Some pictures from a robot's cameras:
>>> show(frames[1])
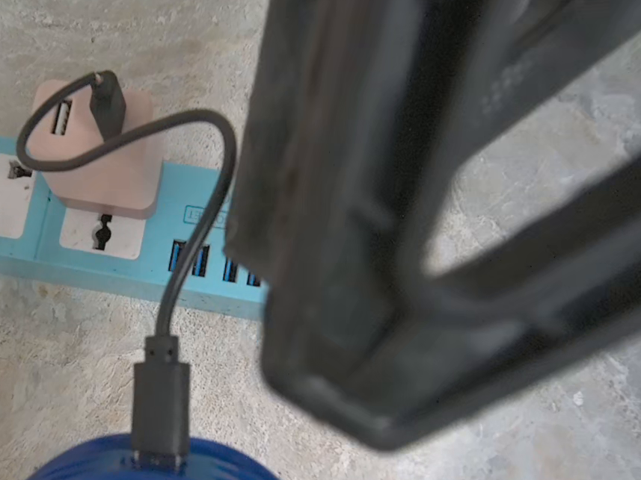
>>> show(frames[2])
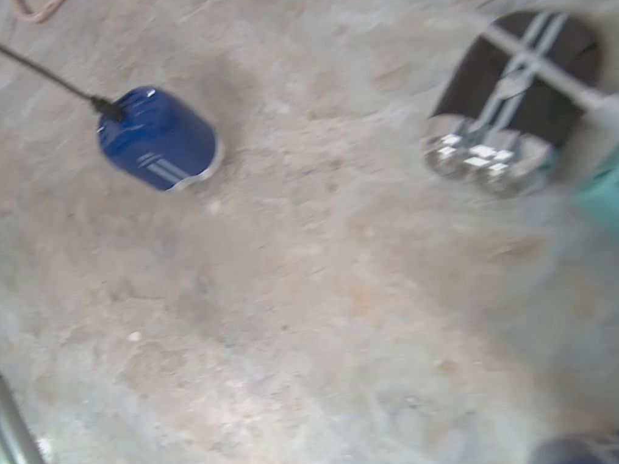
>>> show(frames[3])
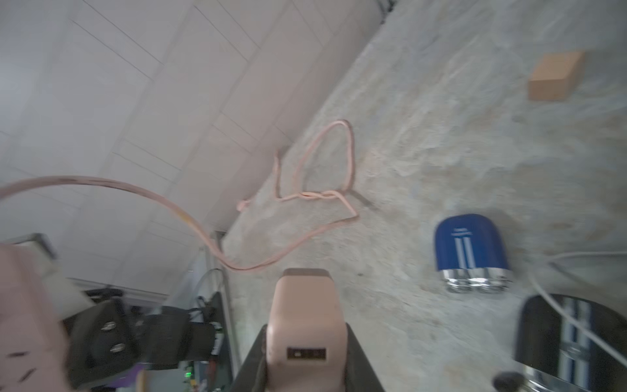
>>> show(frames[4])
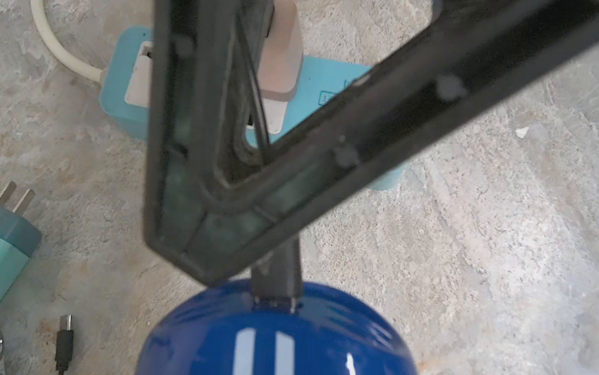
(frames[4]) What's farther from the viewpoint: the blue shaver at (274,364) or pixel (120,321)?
pixel (120,321)
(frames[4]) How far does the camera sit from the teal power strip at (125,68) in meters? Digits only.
0.217
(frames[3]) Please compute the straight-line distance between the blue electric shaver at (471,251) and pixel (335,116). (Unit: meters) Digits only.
0.363
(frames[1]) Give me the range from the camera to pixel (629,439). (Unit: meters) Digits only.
0.244
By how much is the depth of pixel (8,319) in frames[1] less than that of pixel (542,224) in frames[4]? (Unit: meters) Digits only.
0.037
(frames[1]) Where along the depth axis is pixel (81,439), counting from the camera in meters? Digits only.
0.183
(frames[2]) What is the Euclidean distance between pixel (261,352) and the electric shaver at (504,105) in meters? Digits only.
0.168
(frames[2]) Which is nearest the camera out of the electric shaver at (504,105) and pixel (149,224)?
electric shaver at (504,105)
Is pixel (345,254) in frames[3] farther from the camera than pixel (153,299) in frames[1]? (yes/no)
Yes.
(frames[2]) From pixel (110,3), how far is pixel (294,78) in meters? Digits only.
0.205
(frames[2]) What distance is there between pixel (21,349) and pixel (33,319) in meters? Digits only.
0.028
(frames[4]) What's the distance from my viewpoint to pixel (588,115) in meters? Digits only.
0.239
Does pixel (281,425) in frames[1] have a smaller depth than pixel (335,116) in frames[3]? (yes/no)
Yes.
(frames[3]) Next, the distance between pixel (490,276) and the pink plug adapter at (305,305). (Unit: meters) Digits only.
0.196
